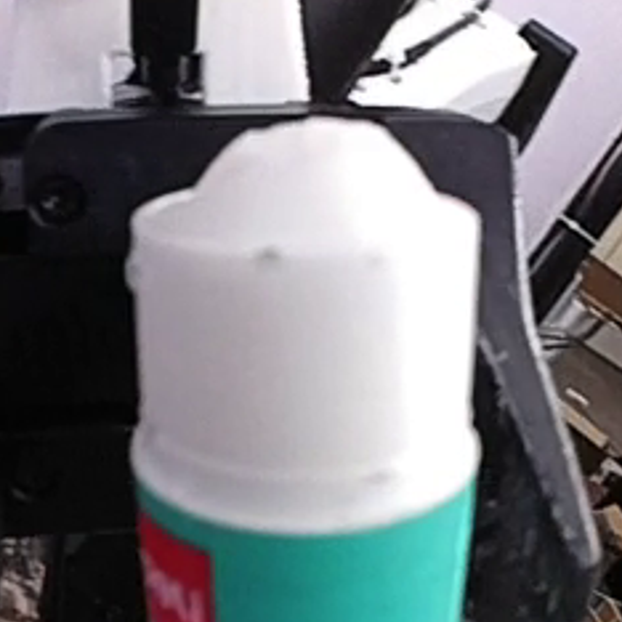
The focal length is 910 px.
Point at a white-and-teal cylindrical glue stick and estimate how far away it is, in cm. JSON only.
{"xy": [301, 285], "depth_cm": 4.9}
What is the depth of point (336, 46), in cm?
21.1
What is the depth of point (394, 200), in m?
0.05
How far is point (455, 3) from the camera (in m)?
0.42
